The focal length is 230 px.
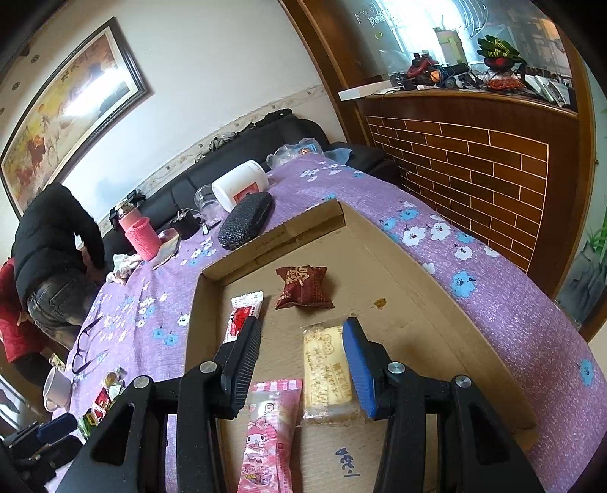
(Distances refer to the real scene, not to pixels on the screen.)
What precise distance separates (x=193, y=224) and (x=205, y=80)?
1413mm

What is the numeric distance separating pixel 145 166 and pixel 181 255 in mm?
1437

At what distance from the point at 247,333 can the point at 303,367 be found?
0.303ft

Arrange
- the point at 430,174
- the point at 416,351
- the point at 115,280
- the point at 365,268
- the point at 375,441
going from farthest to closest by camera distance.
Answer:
the point at 430,174 → the point at 115,280 → the point at 365,268 → the point at 416,351 → the point at 375,441

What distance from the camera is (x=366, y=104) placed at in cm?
96.7

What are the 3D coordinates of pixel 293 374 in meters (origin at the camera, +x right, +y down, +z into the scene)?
(-0.005, 0.091, 0.173)

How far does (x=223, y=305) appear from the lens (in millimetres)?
279

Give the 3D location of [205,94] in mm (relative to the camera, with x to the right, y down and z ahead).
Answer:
(-670, -1184, 1239)

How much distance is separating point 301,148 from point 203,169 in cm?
68.2

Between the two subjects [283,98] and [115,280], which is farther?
[283,98]

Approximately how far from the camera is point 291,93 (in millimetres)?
1398

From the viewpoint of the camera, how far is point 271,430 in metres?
0.125

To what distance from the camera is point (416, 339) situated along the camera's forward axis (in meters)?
0.154

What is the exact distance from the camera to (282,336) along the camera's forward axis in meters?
0.208

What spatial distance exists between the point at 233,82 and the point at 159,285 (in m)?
1.587

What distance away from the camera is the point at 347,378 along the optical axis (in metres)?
0.145

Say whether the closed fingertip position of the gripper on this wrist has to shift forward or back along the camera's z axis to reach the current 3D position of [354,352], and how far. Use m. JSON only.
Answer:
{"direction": "back", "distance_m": 0.035}

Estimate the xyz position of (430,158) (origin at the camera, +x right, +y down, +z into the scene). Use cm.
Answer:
(52.0, -41.1, 75.6)

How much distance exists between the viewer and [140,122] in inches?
46.09

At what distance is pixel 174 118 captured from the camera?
1257mm

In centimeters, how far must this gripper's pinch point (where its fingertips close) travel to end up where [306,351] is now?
5.6

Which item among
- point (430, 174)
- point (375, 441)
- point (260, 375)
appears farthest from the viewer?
point (430, 174)

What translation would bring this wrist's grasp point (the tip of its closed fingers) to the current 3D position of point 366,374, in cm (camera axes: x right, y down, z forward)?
(2.4, 0.5, -5.3)

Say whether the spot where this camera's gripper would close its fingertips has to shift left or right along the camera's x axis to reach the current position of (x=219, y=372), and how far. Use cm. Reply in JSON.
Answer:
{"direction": "left", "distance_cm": 3.0}

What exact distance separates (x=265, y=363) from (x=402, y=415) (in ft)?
0.517

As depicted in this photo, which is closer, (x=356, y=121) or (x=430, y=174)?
(x=430, y=174)

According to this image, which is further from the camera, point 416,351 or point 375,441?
point 416,351
